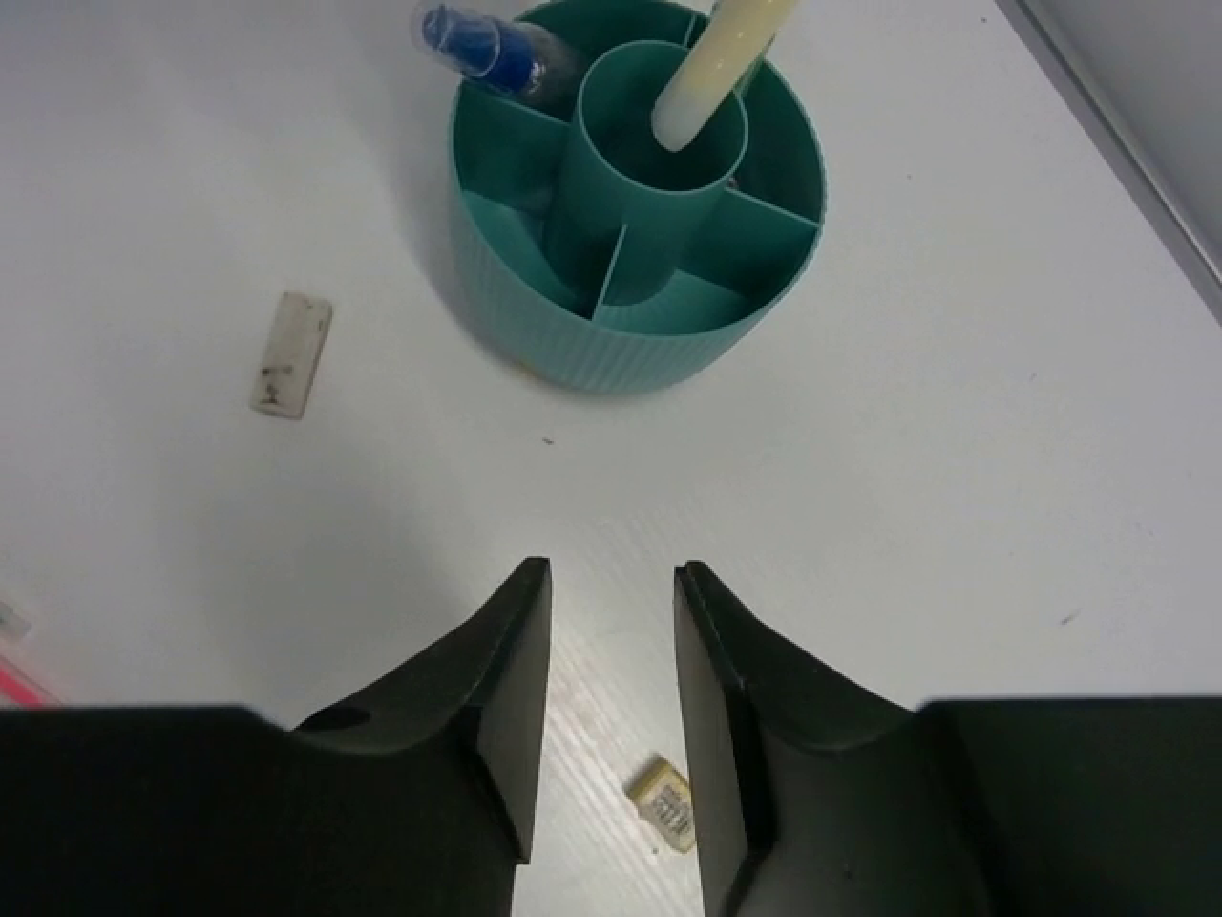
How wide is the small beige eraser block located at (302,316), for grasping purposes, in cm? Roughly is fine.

2 cm.

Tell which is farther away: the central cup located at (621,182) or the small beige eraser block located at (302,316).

The small beige eraser block.

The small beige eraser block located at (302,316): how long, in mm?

55 mm.

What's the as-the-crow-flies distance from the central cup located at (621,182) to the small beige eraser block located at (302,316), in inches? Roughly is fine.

6 in.

